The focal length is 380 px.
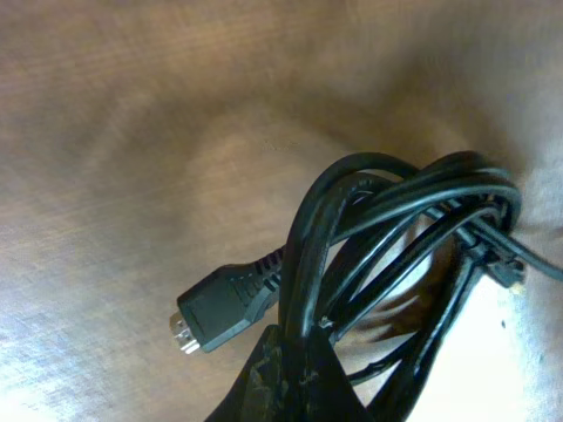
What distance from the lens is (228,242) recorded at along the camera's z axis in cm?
17.2

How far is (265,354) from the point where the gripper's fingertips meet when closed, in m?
0.02

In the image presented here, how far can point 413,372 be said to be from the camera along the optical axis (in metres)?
0.20

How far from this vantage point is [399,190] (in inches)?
4.88

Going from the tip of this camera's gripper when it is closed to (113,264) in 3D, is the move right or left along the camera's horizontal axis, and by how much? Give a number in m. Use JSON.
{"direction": "left", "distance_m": 0.076}

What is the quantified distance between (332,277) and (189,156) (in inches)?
3.07

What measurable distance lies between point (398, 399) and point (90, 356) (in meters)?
0.15

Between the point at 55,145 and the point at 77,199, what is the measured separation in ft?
0.07

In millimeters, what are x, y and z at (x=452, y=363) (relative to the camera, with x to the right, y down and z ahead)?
(99, 89, 214)

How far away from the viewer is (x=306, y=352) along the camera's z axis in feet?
0.26

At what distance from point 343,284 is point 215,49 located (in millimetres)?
102

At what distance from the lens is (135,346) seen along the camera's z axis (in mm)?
177

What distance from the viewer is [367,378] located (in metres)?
0.20

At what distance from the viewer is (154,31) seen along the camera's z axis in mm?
146

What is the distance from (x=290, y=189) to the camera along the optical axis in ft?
0.56

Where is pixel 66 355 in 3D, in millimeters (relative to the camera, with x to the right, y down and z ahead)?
(-95, 64, 173)

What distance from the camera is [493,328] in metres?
0.21

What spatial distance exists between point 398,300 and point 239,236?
0.298 feet

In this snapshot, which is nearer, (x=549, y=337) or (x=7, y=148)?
(x=7, y=148)

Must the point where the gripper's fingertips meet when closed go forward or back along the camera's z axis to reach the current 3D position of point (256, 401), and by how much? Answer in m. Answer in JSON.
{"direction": "back", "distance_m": 0.035}

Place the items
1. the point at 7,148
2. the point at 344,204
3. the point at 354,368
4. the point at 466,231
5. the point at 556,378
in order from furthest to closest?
the point at 556,378, the point at 354,368, the point at 466,231, the point at 7,148, the point at 344,204

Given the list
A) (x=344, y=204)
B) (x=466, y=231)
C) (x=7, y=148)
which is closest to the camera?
(x=344, y=204)

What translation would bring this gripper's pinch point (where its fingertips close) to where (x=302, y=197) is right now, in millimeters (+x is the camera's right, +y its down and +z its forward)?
(5, -40, 77)

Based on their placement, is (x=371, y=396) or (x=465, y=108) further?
(x=371, y=396)

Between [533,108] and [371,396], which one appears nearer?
[533,108]

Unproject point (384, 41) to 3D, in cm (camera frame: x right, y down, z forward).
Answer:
(4.4, -7.3, 16.1)

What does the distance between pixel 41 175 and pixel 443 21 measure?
0.18 m
